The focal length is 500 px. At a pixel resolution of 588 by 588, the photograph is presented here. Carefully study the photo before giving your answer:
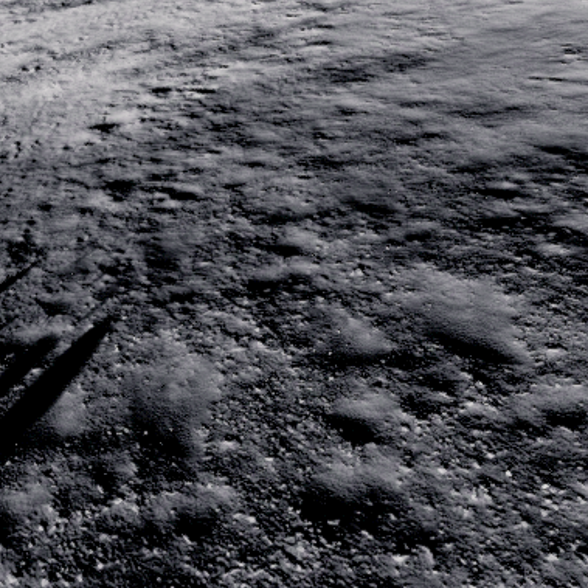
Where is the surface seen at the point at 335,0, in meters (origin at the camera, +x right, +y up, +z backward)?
(1.90, 13.02, -23.23)

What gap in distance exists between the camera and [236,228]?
9.94m

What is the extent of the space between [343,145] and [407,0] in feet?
41.5

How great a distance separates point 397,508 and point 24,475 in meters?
4.39

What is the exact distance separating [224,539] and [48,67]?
87.6 ft

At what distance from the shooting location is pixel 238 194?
1112cm

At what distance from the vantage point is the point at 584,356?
19.3 feet

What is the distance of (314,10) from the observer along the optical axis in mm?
22823

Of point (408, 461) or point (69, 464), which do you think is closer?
point (408, 461)

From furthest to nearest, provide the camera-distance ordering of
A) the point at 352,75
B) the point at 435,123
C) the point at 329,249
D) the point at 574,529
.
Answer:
the point at 352,75 → the point at 435,123 → the point at 329,249 → the point at 574,529

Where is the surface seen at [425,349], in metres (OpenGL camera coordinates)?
(1.74, -0.76, -6.46)

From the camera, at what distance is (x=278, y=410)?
608 cm

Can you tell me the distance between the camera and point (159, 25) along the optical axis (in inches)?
1041

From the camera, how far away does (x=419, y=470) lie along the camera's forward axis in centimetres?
510

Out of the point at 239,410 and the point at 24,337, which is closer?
the point at 239,410

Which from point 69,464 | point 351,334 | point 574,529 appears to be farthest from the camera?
point 351,334

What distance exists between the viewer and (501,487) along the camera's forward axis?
4786mm

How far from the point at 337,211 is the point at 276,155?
3.43m

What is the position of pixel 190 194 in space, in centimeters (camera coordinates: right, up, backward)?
(-236, 222, -1159)

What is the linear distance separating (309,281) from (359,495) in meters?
3.87

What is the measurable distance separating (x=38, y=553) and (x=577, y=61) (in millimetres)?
15906

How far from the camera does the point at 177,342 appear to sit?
7.41 m

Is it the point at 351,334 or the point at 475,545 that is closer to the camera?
the point at 475,545
